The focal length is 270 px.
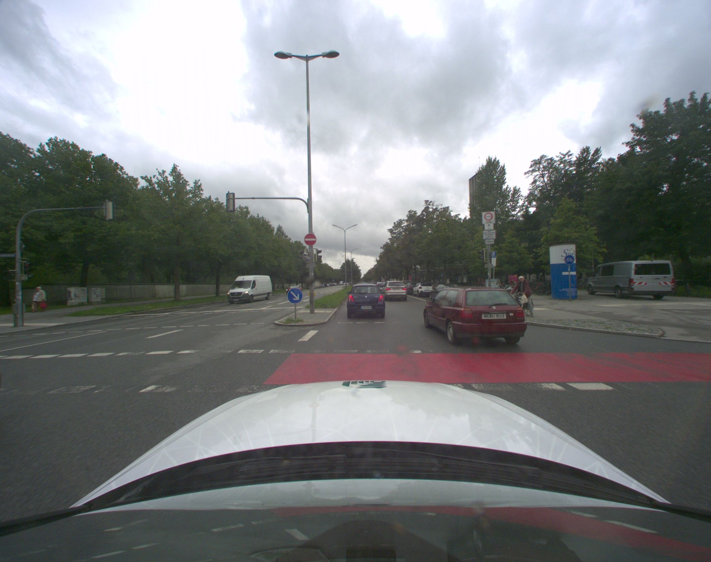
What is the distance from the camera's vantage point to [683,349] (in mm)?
5741

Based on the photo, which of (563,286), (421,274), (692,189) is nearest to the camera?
(563,286)

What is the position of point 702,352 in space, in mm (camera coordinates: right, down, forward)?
(7038, 1483, 5469)

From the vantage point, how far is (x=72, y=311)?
19758 mm

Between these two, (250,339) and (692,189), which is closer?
(250,339)

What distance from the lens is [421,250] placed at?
25560 mm

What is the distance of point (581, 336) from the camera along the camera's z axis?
7.23m

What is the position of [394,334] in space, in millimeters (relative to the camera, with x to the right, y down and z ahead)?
(993, 1585, 7823)

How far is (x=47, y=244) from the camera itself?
24.1 metres

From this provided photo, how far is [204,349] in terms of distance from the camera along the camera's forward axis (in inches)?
244

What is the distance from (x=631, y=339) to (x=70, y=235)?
33.5 metres

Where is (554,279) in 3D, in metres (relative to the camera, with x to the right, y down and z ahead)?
(12.96, 0.00, 17.75)

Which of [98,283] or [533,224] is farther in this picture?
[533,224]

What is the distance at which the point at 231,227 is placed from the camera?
31.3 m

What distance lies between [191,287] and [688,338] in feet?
178

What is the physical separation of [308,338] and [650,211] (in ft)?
91.5

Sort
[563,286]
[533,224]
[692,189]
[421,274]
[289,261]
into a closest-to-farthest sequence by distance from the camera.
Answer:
1. [563,286]
2. [692,189]
3. [533,224]
4. [289,261]
5. [421,274]

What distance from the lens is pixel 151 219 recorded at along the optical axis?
2339 centimetres

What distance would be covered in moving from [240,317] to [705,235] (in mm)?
32459

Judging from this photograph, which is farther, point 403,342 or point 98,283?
point 98,283

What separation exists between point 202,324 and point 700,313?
19.8 m

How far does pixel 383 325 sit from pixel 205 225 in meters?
21.8

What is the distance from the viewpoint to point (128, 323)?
42.1 feet
